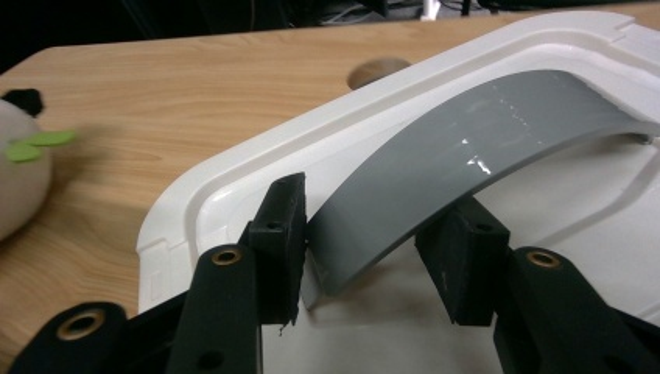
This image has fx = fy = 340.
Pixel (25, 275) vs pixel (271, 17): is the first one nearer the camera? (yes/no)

Yes.

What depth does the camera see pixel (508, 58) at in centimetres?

17.1 cm.

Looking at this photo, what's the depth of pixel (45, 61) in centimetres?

47.4 cm.

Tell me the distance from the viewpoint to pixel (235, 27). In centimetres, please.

138.3 cm.

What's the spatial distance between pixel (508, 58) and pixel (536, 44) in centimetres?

1.5 cm.

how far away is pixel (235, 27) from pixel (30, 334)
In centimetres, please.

143.2 cm.

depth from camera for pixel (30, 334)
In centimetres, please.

17.2 cm.

